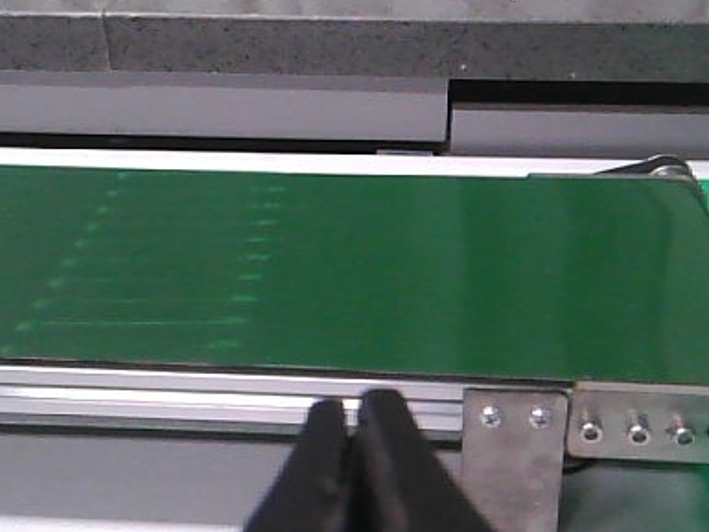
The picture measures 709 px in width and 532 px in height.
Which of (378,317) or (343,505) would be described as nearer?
(343,505)

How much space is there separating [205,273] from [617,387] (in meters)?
0.158

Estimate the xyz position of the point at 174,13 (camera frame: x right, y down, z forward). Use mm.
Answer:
(-114, -160, 567)

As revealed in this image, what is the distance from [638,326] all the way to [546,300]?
3.3cm

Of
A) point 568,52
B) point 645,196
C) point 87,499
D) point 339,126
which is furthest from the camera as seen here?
point 339,126

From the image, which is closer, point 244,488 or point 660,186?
point 244,488

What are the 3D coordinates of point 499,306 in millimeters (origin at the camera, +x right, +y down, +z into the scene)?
(53, 15, 332)

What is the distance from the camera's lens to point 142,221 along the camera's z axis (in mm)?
388

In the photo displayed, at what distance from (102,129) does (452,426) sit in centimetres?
40.1

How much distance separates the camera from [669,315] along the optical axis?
325mm

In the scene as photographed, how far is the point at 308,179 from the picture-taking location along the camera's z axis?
420 mm

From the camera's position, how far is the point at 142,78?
1.942ft

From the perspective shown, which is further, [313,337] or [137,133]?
[137,133]

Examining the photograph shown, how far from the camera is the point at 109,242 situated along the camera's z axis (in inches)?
14.67

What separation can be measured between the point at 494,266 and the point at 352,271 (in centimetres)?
5.6

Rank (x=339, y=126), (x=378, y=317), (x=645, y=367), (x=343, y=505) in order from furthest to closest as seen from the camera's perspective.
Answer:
(x=339, y=126) > (x=378, y=317) > (x=645, y=367) > (x=343, y=505)

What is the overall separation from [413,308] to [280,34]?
0.947ft

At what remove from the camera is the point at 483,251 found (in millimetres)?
365

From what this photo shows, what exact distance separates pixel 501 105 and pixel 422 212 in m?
0.230

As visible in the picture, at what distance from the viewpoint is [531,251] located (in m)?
0.365

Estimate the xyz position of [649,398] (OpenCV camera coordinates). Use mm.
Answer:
(92, 41, 288)

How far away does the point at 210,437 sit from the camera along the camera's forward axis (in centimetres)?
37.3

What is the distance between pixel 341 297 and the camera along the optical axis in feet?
1.108
